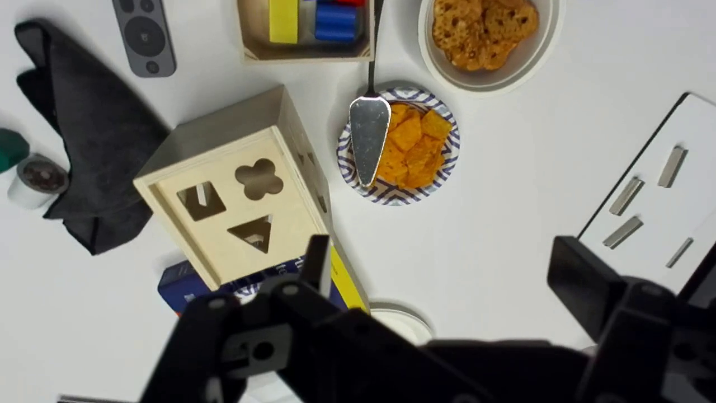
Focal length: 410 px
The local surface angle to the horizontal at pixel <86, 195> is 24 degrees.
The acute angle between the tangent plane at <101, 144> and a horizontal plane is 8 degrees.
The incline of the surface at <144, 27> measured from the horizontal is 3 degrees.
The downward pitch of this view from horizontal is 60 degrees.
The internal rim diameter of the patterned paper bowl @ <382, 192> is 13.5 cm.
